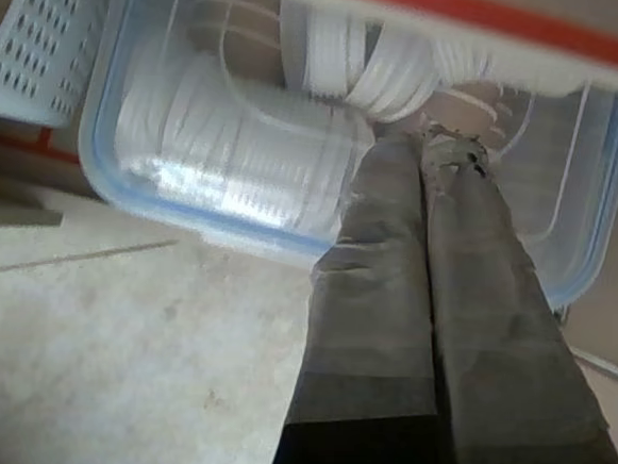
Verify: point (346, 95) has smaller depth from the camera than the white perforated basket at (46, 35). Yes
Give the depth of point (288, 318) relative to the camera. 68.3 centimeters
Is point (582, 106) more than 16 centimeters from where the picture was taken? Yes
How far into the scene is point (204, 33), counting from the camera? 39.5 centimeters
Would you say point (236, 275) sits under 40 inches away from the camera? Yes
